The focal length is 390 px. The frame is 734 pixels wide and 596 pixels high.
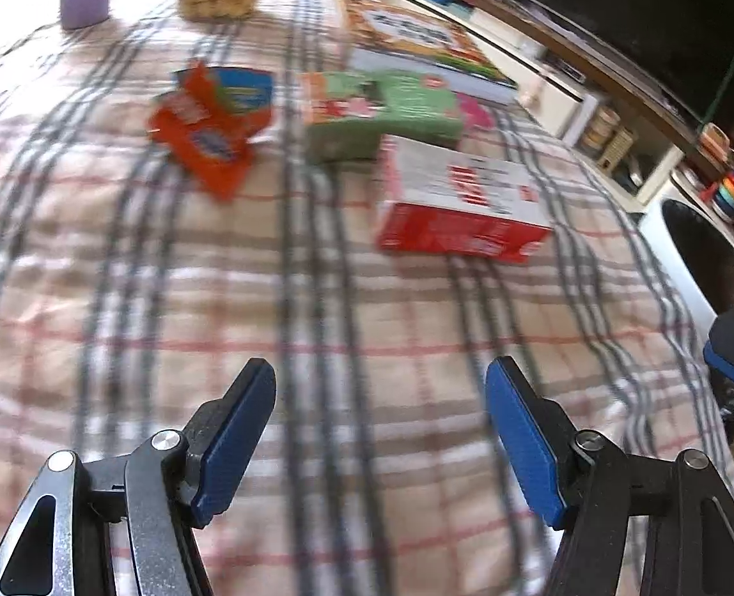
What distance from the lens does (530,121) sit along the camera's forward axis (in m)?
0.299

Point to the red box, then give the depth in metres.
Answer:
[460, 206], 0.165 metres

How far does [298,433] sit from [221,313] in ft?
0.174

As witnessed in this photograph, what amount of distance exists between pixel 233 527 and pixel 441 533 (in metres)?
0.069

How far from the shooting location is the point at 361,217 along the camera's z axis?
0.186 meters

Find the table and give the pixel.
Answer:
(77, 251)

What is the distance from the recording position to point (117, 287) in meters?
0.135

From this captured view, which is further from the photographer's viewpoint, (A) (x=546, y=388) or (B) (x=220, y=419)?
(A) (x=546, y=388)

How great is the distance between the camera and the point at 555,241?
0.696 feet

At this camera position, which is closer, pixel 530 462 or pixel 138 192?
pixel 530 462

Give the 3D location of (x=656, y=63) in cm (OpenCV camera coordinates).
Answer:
(102.4, -79.9, 92.3)

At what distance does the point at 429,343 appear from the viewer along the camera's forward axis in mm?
160

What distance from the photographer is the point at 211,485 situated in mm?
70

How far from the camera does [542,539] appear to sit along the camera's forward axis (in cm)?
12.1

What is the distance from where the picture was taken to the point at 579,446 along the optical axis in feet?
0.241

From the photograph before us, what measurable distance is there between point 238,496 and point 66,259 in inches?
4.61

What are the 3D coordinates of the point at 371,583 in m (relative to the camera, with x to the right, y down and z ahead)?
(0.001, 0.093, 0.104)

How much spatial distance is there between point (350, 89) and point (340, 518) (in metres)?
0.198

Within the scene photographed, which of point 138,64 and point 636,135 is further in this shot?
point 636,135
